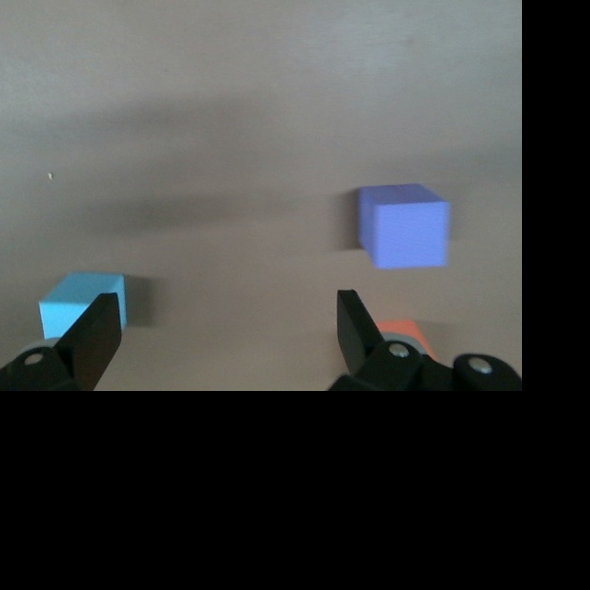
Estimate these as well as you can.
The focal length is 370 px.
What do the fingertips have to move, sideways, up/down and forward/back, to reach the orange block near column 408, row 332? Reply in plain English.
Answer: Roughly 7.1 inches right, 5.8 inches down and 8.4 inches forward.
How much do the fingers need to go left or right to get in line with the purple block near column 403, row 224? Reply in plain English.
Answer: For the purple block near column 403, row 224: 5.6 inches right.
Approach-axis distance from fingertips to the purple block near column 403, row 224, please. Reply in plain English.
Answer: Estimated 6.1 inches.
